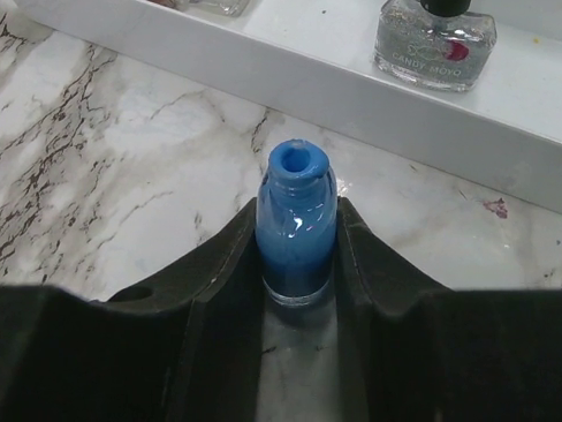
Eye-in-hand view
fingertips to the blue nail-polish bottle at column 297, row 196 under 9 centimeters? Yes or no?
yes

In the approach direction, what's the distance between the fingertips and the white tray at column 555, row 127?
3.5 centimeters from the fingertips.

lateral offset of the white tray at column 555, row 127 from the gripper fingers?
That's 9.6 centimeters to the right.

